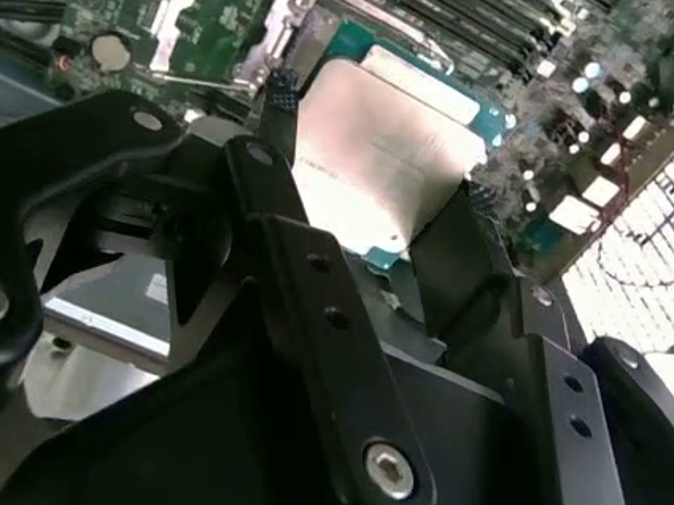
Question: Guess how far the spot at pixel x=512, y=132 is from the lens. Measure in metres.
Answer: 0.351

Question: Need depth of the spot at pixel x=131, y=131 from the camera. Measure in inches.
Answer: 3.9

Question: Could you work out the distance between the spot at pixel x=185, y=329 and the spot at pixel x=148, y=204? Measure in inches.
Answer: 0.8

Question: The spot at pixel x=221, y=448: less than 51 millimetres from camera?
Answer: nope

